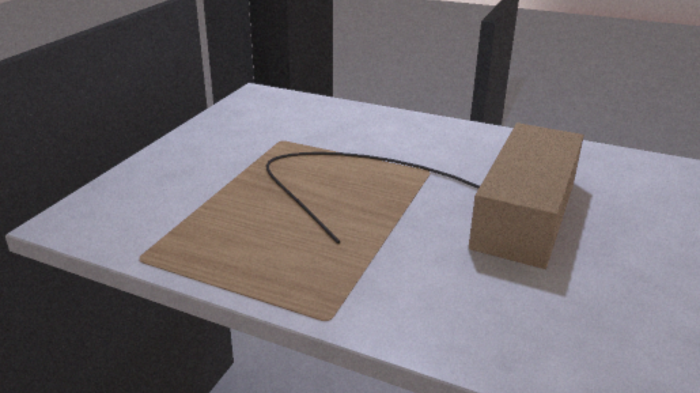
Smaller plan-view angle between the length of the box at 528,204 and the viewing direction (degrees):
24 deg
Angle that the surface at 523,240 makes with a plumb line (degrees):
0 deg
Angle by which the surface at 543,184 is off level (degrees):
0 deg
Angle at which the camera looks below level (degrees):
31 deg
